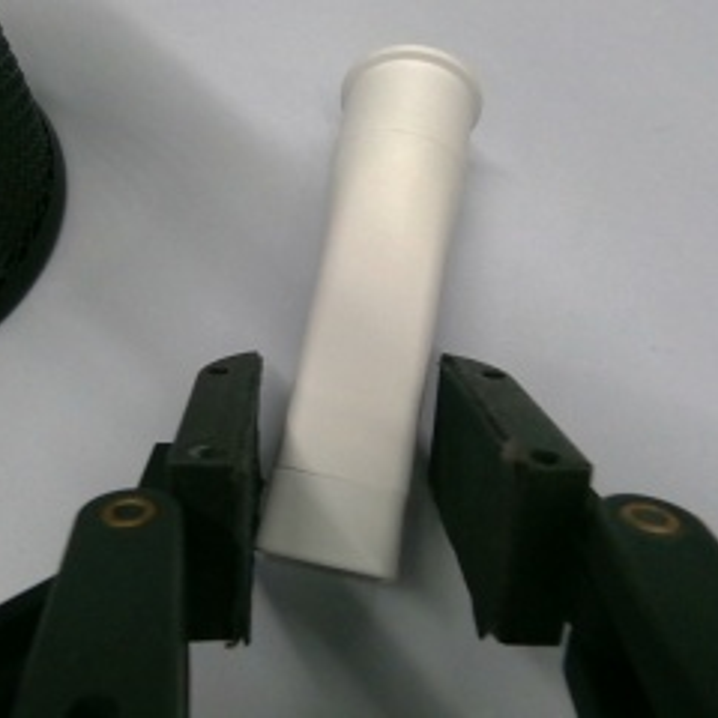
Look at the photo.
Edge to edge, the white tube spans 1.6 cm.
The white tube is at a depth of 11.2 cm.
